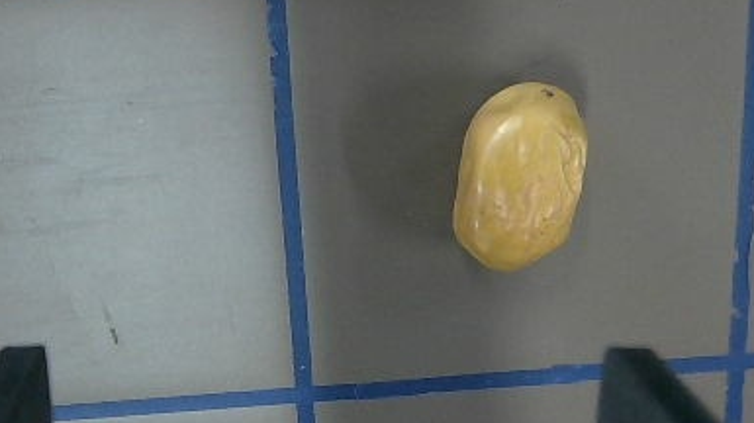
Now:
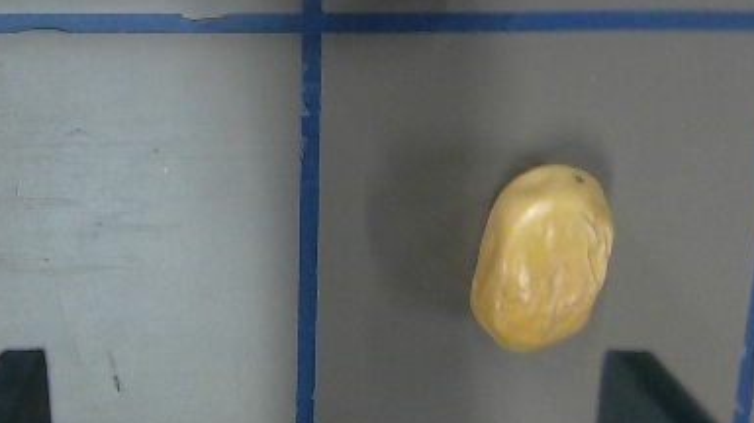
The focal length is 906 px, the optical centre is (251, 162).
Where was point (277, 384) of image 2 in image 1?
[270, 324]
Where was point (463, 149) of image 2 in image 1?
[434, 76]
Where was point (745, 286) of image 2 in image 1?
[731, 191]
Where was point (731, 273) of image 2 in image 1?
[716, 178]
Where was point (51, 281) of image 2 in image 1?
[40, 239]
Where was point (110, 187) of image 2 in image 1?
[89, 142]
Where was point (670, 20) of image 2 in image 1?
out of view
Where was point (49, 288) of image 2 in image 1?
[39, 247]
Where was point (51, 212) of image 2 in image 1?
[34, 172]
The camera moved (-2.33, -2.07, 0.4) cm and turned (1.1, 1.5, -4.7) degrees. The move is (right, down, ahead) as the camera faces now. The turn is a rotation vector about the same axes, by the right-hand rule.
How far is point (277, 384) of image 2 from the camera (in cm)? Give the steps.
In image 1: (270, 324)
Lens distortion: small
With the camera's turn undone = (270, 324) rotated by (-1.1, -1.5, 4.7) degrees = (232, 342)
Parallax in x = 232 - 277 = -45 px
Pixels from centre = 232 - 251 = -19 px
Depth = (focal length * move right - pixels from centre * move ahead) / parallax = (906 * (-2.33) - (-19) * 0.4) / (-45) = (-2110.98 - (-7.6)) / (-45) = -2103.38 / (-45) = 46.7 cm
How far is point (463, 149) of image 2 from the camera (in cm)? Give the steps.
In image 1: (434, 76)
Lens distortion: small
With the camera's turn undone = (434, 76) rotated by (-1.1, -1.5, 4.7) degrees = (415, 108)
Parallax in x = 415 - 463 = -48 px
Pixels from centre = 415 - 251 = 164 px
Depth = (focal length * move right - pixels from centre * move ahead) / parallax = (906 * (-2.33) - 164 * 0.4) / (-48) = (-2110.98 - 65.6) / (-48) = -2176.58 / (-48) = 45.3 cm
